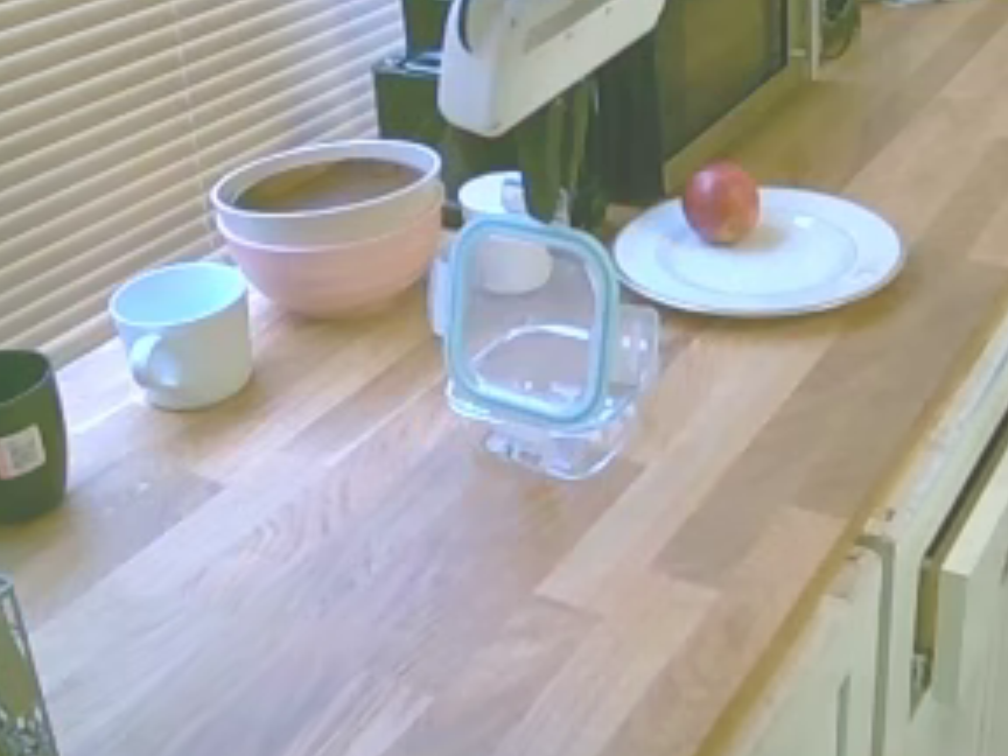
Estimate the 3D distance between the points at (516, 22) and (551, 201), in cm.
16.0
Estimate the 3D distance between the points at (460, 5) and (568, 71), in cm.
10.5
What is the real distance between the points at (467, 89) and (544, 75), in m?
0.06
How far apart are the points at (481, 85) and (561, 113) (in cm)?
10.1
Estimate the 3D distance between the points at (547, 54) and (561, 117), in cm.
6.4
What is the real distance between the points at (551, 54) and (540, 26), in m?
0.02
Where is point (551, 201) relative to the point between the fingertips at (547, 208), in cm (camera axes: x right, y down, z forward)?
0.2, -0.3, -1.7
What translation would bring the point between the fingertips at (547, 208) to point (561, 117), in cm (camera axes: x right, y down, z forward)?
0.9, -5.0, -5.4
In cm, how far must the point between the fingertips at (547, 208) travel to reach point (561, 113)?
7.6
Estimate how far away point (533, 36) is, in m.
0.73
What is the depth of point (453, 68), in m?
0.72
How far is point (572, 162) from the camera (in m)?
0.84
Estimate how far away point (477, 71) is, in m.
0.71
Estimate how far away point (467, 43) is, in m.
0.70
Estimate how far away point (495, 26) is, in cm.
69.7
